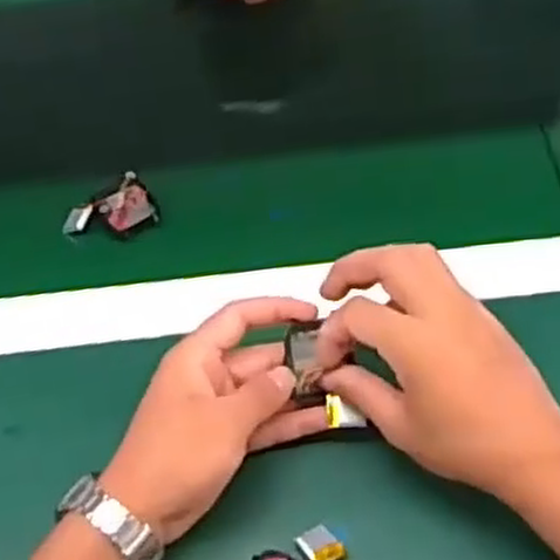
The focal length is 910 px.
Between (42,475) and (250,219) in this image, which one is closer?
(42,475)

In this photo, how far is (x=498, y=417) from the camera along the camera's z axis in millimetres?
414

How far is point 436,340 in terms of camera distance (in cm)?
42.9

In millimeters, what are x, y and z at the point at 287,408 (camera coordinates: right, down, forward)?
(4, 70, 489)

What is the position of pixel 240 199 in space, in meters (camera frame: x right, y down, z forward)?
(-0.027, -0.055, 0.624)

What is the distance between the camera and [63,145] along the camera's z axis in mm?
812

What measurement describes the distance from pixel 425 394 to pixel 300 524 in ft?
0.341

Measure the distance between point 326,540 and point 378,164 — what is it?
0.913 feet

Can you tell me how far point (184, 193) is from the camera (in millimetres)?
612

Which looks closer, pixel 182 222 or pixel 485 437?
pixel 485 437

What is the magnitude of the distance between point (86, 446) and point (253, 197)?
20.6 cm

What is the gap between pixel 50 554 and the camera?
1.341 feet

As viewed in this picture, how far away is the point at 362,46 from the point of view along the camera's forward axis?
1.085 metres

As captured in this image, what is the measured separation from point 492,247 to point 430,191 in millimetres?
69

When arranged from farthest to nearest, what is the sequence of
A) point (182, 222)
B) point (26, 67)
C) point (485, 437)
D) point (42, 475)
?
point (26, 67)
point (182, 222)
point (42, 475)
point (485, 437)

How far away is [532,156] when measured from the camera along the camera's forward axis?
2.011 ft

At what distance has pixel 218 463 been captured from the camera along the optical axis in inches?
16.66

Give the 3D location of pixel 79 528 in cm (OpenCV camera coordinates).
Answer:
(-9.3, 11.5, 41.3)

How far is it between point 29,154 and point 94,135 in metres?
0.059

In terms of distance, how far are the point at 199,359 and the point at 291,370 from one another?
0.173 ft

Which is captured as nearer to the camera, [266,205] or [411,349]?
[411,349]

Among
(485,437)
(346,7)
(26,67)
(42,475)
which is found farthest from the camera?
(346,7)

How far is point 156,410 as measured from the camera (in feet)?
1.460
